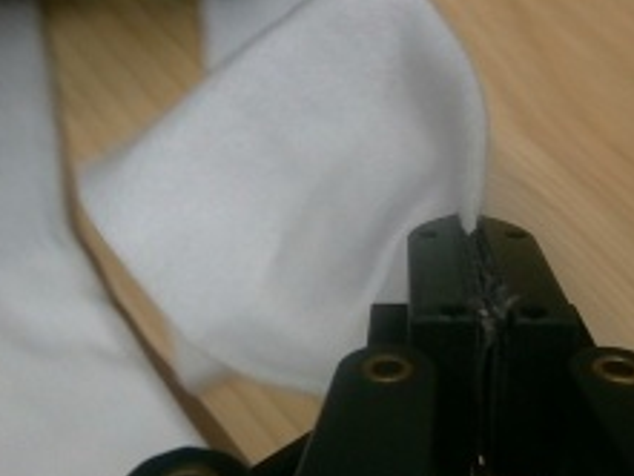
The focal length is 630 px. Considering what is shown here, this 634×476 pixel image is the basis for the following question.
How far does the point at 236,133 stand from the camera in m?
0.15

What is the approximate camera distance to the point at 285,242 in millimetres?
142

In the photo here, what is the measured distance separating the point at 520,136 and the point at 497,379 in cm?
12.7

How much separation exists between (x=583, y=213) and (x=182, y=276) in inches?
4.50

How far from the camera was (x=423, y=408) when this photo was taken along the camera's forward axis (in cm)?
6.4

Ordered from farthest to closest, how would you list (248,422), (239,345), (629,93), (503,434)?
(629,93) → (248,422) → (239,345) → (503,434)

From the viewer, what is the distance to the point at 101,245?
0.587 feet

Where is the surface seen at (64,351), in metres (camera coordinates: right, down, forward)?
(-0.061, 0.028, 0.163)

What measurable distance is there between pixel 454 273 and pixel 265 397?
89 millimetres

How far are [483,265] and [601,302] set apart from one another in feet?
0.31

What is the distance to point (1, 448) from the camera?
156mm

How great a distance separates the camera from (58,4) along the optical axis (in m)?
0.21

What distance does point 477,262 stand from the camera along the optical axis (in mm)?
92

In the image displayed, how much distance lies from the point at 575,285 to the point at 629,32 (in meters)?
0.09

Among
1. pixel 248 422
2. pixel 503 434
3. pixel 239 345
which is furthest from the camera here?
pixel 248 422

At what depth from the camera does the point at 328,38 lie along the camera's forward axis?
0.482 feet

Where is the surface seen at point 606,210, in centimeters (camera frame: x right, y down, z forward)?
(8.6, -0.8, 17.6)

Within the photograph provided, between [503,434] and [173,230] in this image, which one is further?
[173,230]

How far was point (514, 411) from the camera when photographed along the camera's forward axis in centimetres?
7.5

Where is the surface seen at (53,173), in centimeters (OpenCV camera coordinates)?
(-7.1, -1.8, 18.3)

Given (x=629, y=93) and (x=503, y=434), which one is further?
(x=629, y=93)

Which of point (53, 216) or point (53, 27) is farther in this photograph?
point (53, 27)

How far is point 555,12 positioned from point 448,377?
16.9 cm
